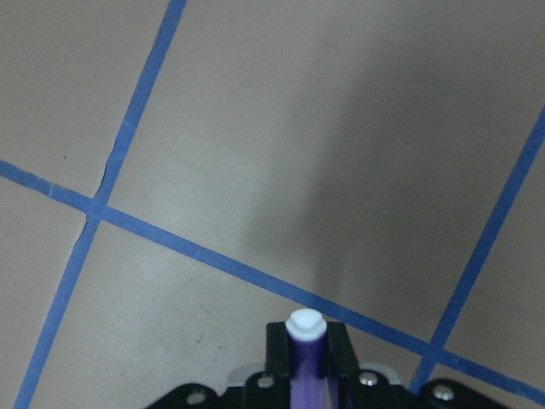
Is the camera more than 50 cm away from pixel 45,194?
no
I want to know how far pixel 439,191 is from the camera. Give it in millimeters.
Approximately 257 mm.
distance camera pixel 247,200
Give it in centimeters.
Roughly 26.1 cm from the viewpoint.
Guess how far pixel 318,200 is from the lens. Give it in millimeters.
About 259 mm from the camera.
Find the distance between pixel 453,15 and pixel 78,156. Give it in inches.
Around 10.1 in.
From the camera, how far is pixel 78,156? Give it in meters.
Pixel 78,156 sits about 0.259 m away.
